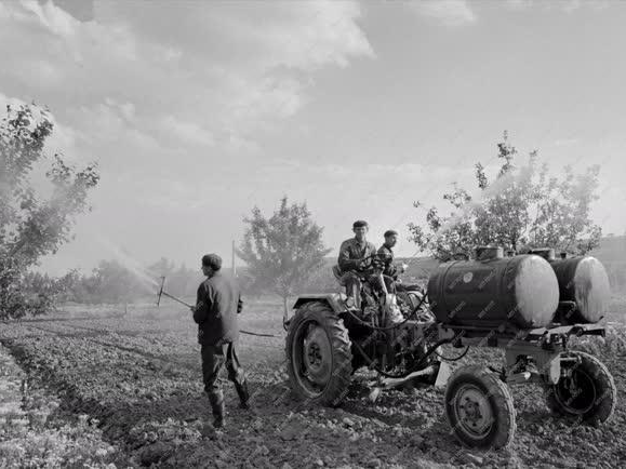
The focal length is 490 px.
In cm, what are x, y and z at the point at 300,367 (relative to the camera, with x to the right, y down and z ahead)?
(-18, 191, 695)

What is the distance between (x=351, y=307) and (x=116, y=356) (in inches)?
277

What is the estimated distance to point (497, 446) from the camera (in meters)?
4.44

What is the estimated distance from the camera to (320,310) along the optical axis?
254 inches

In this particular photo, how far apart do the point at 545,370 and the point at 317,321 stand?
9.83 ft

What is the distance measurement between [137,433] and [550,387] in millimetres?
4745

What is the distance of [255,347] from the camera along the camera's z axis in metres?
13.4

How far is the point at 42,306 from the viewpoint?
854 cm

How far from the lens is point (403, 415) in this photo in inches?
231

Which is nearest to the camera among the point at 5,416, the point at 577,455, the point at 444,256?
the point at 577,455

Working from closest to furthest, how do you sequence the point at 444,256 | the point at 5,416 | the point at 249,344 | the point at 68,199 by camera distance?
the point at 5,416, the point at 68,199, the point at 444,256, the point at 249,344

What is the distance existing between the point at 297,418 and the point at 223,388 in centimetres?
215

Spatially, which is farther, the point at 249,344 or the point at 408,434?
the point at 249,344

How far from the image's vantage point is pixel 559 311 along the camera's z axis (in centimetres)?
501

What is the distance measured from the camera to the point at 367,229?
691 centimetres

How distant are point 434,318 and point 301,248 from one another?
49.9 ft

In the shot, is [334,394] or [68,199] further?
[68,199]

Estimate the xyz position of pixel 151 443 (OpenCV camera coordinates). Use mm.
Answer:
(-1703, 2216, 5190)

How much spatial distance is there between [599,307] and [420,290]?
2492mm

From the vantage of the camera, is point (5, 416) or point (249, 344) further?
point (249, 344)

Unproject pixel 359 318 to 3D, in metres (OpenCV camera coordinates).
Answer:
(0.61, 1.10, 6.39)

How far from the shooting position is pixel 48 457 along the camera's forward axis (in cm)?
455

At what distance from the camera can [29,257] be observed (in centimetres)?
830
